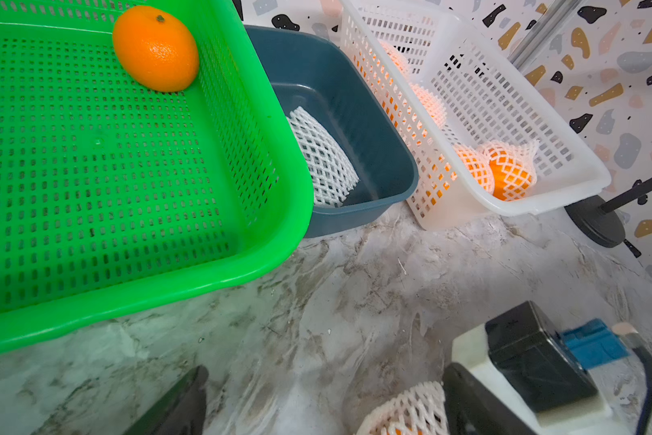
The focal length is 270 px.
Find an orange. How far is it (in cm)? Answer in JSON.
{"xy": [154, 44], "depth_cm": 25.6}
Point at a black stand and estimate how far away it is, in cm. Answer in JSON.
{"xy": [593, 216], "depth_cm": 45.0}
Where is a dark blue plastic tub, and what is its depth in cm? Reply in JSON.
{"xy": [316, 81], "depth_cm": 37.1}
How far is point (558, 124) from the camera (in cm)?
36.0
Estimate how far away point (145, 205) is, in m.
0.231
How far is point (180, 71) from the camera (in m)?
0.277
